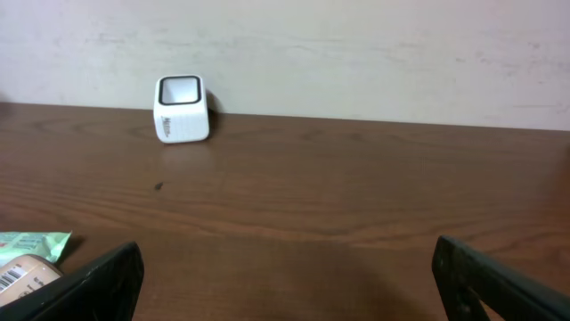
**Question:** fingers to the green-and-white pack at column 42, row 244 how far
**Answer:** 29.8cm

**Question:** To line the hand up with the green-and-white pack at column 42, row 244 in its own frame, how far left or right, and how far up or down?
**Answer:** left by 23.3cm / down by 11.9cm

